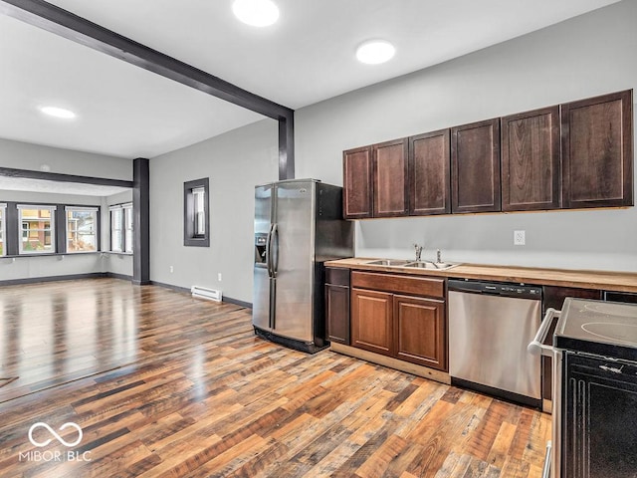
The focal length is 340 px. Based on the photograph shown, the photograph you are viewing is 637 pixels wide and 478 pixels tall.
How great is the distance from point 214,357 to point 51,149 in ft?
18.7

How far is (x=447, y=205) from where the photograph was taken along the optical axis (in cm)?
285

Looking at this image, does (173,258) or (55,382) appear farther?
(173,258)

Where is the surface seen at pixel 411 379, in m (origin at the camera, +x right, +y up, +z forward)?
(0.75, -1.13, 2.72)

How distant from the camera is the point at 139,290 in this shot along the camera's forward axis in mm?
6750

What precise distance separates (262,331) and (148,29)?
2983mm

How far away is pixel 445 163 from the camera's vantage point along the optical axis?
2848 millimetres

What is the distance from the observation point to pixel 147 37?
278 cm

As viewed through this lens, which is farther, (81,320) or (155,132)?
(155,132)

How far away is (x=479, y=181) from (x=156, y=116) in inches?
168

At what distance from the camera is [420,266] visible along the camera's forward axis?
124 inches

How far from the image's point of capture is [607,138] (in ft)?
7.16

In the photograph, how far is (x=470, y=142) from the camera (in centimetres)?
271

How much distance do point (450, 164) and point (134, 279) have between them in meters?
7.13

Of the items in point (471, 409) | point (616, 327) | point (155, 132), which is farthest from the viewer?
point (155, 132)

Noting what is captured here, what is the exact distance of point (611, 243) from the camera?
2.38 m

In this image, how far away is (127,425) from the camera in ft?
6.77

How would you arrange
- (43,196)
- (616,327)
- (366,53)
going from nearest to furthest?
(616,327)
(366,53)
(43,196)

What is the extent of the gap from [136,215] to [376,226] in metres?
5.91

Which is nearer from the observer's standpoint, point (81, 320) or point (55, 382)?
point (55, 382)

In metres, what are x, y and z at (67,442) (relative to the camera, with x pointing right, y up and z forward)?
(-1.41, -1.15, 1.90)

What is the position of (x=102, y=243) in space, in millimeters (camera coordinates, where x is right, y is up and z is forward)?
(-5916, -122, 9242)

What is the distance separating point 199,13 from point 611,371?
3046mm
